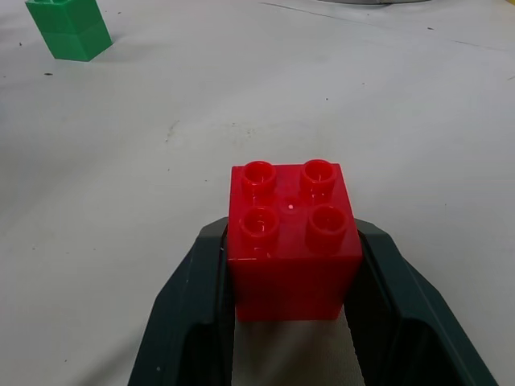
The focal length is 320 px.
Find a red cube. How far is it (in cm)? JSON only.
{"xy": [294, 245], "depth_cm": 7.1}
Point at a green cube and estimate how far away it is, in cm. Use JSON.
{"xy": [70, 24], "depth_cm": 21.2}
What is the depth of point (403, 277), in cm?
6.4
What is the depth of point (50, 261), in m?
0.113
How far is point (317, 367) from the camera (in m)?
0.085
